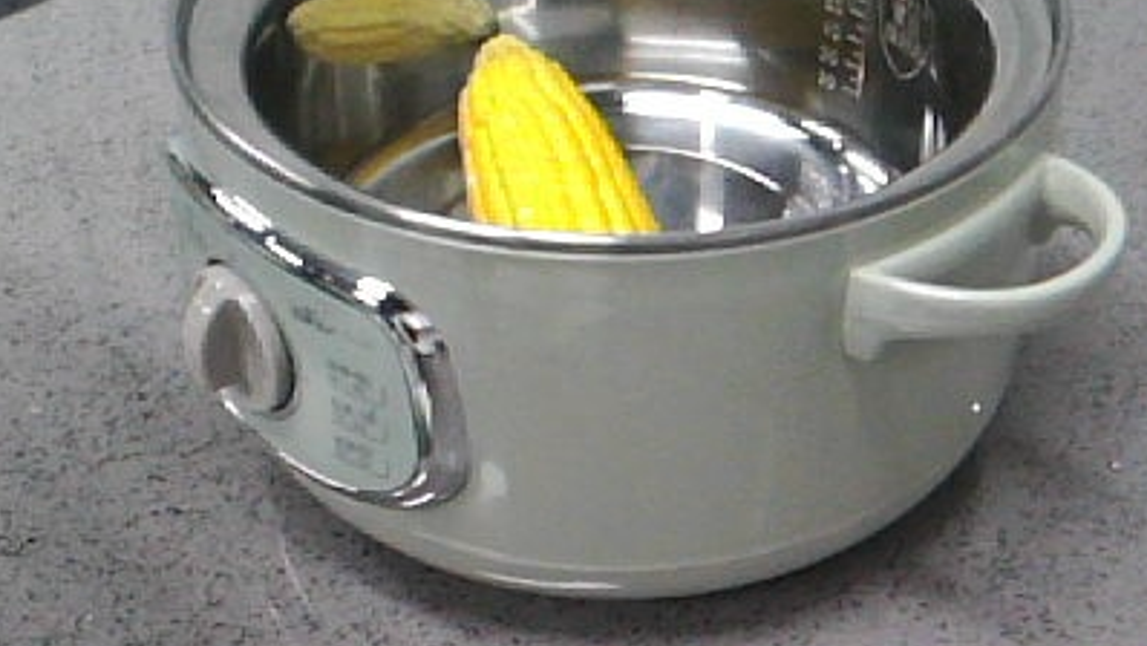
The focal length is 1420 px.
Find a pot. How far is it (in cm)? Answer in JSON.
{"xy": [814, 38], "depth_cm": 46.3}
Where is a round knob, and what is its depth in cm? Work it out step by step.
Position in the image: (237, 350)
Edges: (191, 300), (291, 400)
Size in the image = sqrt((291 - 191)^2 + (400 - 300)^2) = 141 px
Physical size ≈ 3.4 cm
Distance = focal length * physical size / size in the image = 1420 * 3.4 / 141 = 34.2 cm
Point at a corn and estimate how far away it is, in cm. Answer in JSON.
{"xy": [378, 24], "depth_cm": 44.6}
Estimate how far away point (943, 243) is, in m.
0.325
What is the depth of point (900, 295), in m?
0.311
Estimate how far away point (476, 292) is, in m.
0.311
